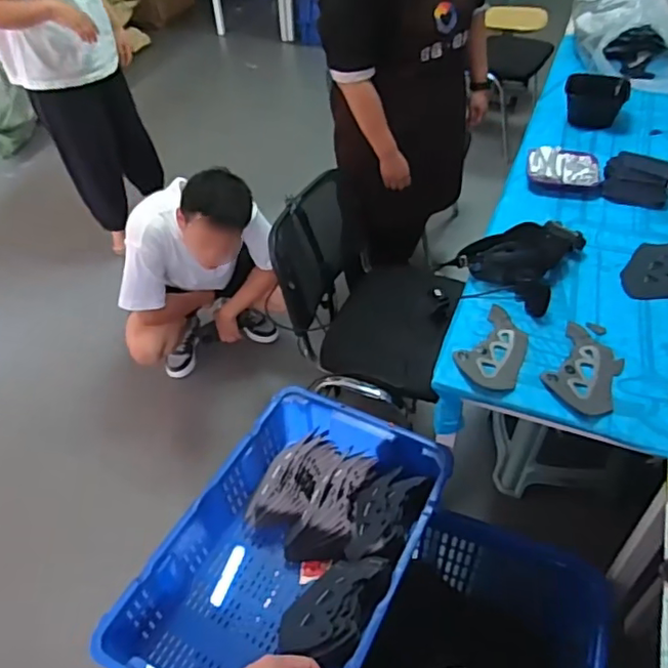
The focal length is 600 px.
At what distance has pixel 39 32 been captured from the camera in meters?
2.068

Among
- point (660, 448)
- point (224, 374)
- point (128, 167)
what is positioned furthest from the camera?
point (128, 167)

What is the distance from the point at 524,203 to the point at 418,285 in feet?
2.010

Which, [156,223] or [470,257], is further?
[156,223]

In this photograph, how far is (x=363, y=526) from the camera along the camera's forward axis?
128.6 centimetres

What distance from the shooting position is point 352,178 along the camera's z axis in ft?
6.406

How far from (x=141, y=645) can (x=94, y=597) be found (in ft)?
2.060

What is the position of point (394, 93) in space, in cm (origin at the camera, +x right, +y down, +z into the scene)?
(17.5, -69.0, 173.5)

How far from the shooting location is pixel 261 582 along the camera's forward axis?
128.4 centimetres

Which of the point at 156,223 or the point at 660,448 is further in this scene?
the point at 156,223

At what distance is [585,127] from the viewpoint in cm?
197.3

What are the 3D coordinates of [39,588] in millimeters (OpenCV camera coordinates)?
(-827, 715, 1694)

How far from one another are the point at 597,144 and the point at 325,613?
155.1 cm

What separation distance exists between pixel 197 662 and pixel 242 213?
3.512ft

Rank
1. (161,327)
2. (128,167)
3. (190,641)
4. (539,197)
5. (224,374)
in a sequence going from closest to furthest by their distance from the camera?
(190,641), (539,197), (161,327), (224,374), (128,167)

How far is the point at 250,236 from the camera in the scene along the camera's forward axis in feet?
6.588

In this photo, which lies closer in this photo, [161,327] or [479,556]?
[479,556]

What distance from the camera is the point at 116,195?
8.422 ft

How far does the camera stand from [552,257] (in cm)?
142.9

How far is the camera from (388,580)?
115.3 centimetres

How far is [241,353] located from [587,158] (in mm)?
1402

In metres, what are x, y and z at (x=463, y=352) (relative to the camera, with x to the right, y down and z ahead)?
(0.260, 0.038, 1.213)

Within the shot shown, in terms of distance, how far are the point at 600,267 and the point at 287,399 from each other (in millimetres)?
800
